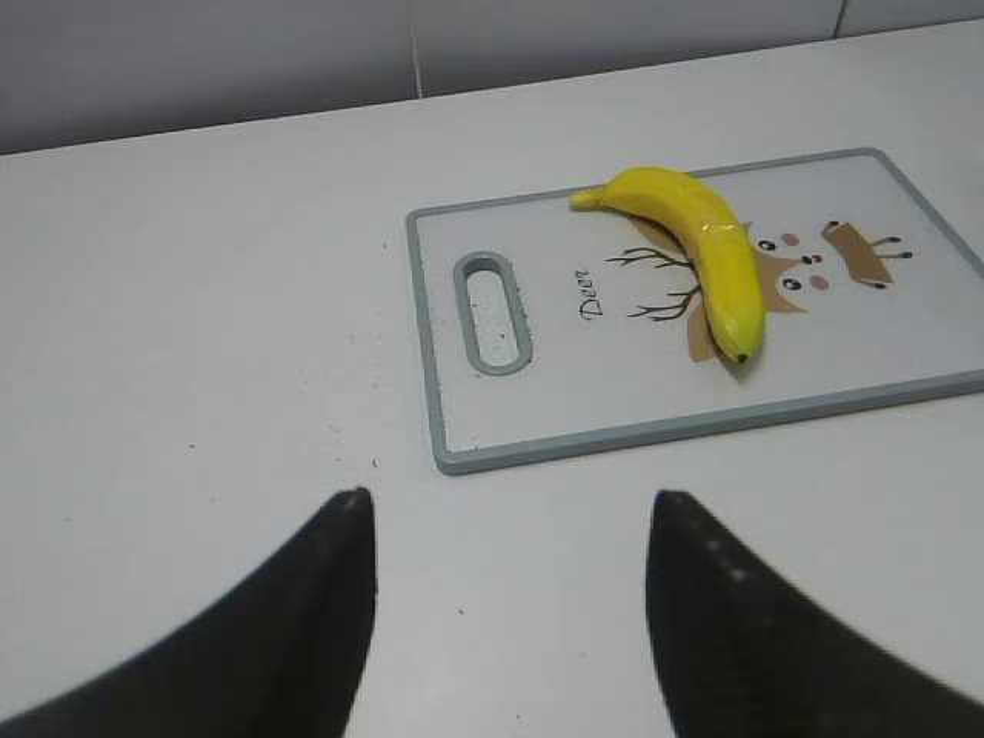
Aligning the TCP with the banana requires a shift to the right.
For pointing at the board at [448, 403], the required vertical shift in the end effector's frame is down.
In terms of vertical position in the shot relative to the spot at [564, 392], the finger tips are further down.
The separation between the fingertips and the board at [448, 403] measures 329 mm.
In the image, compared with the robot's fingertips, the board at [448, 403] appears higher.
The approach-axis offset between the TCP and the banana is 385 mm.
